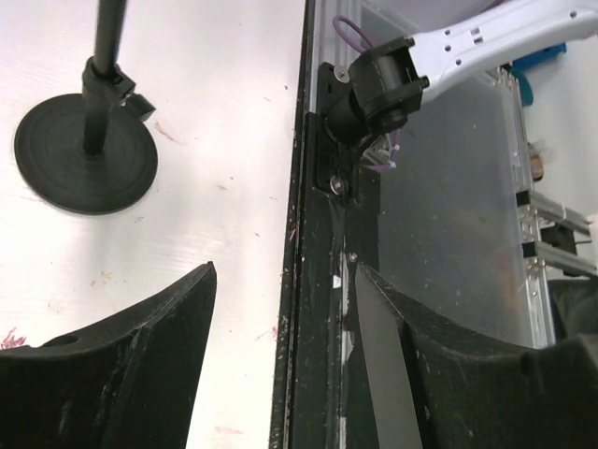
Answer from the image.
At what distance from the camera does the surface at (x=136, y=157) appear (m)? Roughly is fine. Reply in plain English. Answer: The distance between the lens and the surface at (x=136, y=157) is 0.36 m.
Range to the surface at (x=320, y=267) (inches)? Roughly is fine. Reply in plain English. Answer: Relative to the camera, the surface at (x=320, y=267) sits at a depth of 18 in.
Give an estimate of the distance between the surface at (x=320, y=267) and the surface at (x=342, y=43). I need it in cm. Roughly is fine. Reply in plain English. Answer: A string stretched from the surface at (x=320, y=267) to the surface at (x=342, y=43) would measure 36 cm.
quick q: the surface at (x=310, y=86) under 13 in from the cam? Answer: no
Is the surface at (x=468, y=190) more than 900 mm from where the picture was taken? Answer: no
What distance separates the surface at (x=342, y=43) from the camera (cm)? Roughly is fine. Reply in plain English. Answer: The surface at (x=342, y=43) lies at roughly 57 cm from the camera.
